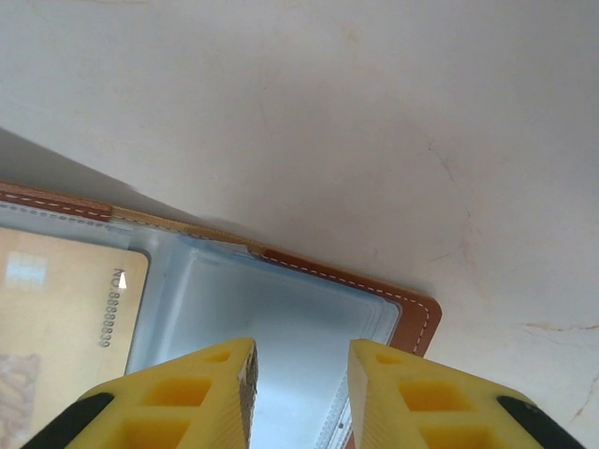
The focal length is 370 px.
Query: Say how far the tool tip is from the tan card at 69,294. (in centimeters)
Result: The gap is 6.9 cm.
